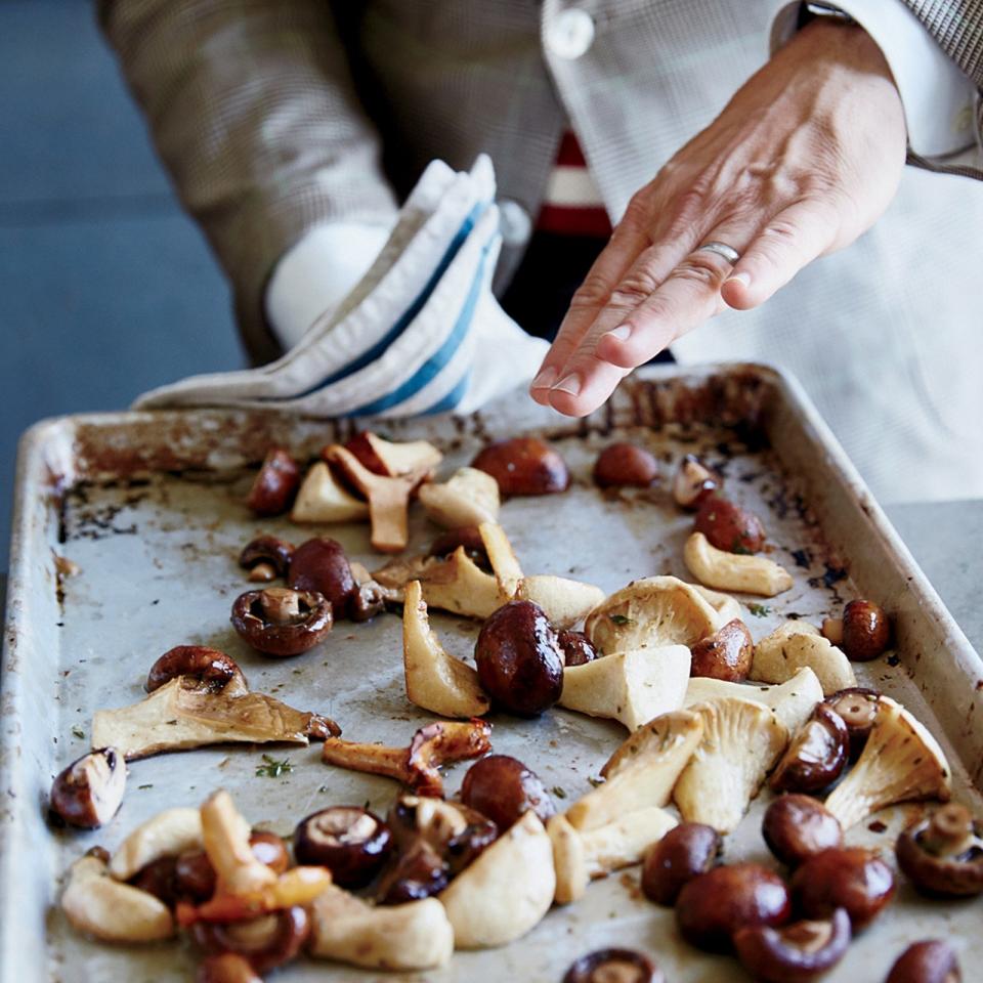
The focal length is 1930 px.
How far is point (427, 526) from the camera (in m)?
0.937
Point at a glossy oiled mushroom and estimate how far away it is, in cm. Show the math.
Location: (282, 620)
Edges: (231, 618), (332, 621)
Size in the image = √((332 - 231)² + (621 - 618)²) = 101 px
Real size ≈ 4.3 cm
Depth = focal length × real size / size in the image = 1930 × 4.3 / 101 = 82.2 cm
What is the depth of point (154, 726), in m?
0.773
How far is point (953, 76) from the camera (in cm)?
92.4
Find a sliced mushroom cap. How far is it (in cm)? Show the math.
Location: (651, 616)
Edges: (584, 626), (717, 609)
Size in the image = √((717 - 584)² + (626 - 609)²) = 134 px
Real size ≈ 5.7 cm
Depth = focal length × real size / size in the image = 1930 × 5.7 / 134 = 82.1 cm
